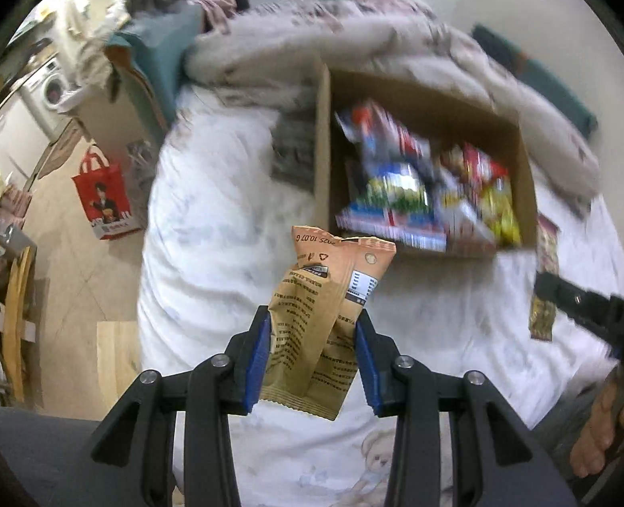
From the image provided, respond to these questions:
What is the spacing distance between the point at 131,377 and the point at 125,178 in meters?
0.62

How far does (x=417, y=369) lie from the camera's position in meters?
0.07

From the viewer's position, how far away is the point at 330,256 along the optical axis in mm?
119

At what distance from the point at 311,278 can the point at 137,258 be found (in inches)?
35.25

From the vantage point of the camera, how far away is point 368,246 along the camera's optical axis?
0.395ft

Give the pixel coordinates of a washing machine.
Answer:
[49, 89]

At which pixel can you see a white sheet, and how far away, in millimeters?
[214,219], 293 millimeters

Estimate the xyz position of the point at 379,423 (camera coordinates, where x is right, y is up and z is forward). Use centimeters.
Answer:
(6.9, -17.2, 20.1)

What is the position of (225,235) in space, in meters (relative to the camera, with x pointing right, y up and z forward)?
(-0.103, 0.021, 0.283)

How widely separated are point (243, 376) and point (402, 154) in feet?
0.75

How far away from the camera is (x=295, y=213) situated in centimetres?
30.1

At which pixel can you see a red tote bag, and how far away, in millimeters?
[106,195], 613 millimeters

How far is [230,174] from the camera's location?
32.6cm

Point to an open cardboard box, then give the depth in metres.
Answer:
(324, 155), 0.190 metres

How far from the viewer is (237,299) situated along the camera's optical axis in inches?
9.77

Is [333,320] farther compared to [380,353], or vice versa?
[333,320]

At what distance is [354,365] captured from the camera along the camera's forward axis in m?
0.11

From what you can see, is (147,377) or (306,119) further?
(306,119)

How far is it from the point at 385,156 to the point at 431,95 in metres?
0.11

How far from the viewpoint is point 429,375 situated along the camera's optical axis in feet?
0.23

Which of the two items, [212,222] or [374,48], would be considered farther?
[374,48]

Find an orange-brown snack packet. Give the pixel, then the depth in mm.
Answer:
(321, 315), 111 mm
